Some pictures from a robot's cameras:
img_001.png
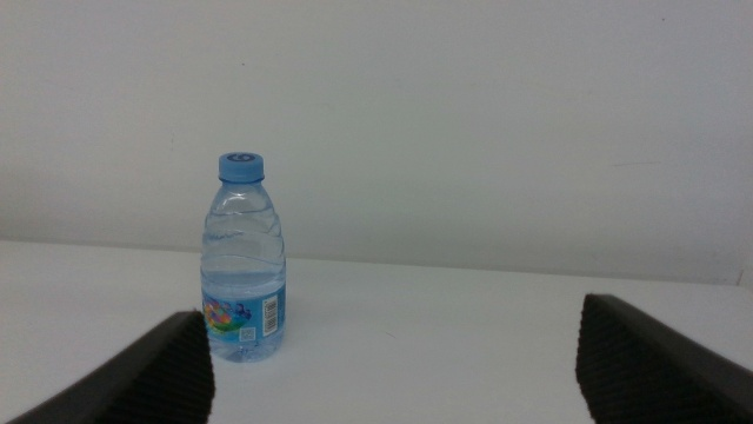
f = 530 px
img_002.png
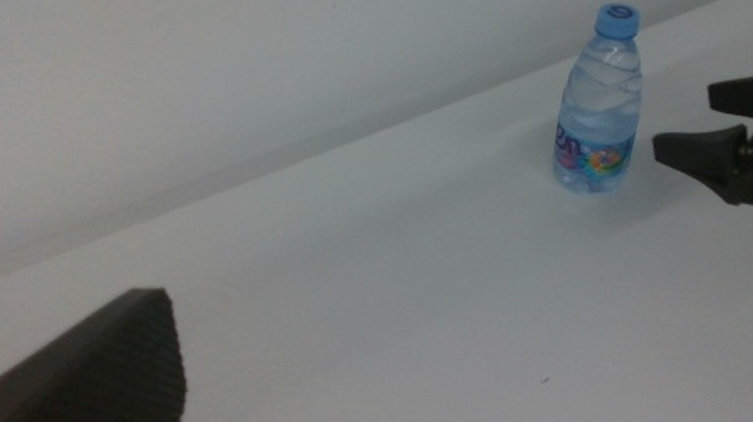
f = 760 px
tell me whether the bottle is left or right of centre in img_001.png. left
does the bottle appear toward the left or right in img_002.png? right
